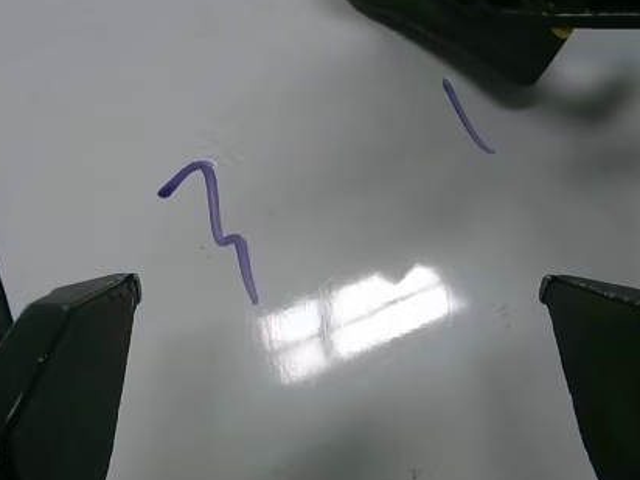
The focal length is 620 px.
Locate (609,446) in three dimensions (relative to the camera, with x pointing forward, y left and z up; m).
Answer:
(0.086, -0.040, -0.029)

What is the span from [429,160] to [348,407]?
3.02 inches

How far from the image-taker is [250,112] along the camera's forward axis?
170 mm

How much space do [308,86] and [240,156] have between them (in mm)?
33

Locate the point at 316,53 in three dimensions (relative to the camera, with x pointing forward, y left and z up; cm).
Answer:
(18.5, 0.1, 5.6)

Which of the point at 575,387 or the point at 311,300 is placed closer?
the point at 575,387

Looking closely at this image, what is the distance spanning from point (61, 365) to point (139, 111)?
0.106 meters

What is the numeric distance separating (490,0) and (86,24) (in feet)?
0.360

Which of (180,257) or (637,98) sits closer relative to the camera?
(180,257)

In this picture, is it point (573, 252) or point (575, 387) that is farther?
point (573, 252)

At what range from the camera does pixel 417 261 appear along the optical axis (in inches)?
6.44

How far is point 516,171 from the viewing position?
18.6 centimetres

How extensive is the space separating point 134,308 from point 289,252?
0.057m

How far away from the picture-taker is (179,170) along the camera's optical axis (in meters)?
0.158

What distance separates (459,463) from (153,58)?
132 millimetres

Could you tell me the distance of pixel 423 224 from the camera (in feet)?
0.555

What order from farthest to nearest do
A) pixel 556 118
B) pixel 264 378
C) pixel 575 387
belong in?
pixel 556 118
pixel 264 378
pixel 575 387

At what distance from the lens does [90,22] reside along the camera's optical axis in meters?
0.168

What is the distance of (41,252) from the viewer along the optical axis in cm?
14.0

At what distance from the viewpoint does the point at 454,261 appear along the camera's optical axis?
0.547ft

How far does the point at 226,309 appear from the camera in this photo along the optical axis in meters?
0.145

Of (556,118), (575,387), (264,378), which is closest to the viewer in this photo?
(575,387)

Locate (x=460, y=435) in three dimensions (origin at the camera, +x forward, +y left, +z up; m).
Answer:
(0.145, -0.033, -0.046)
